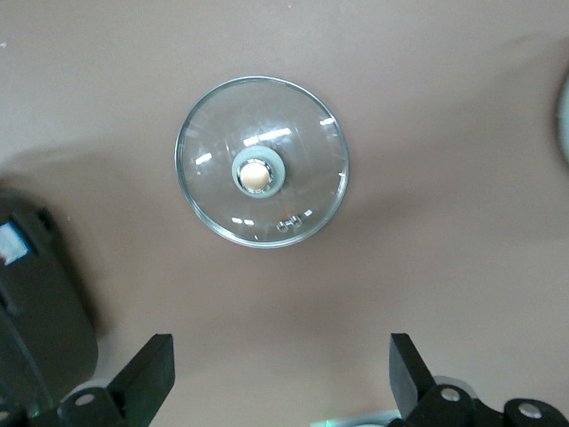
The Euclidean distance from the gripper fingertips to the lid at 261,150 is 34.2 cm.
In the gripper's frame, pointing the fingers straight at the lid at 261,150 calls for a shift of 4.7 cm to the left and 10.4 cm up.
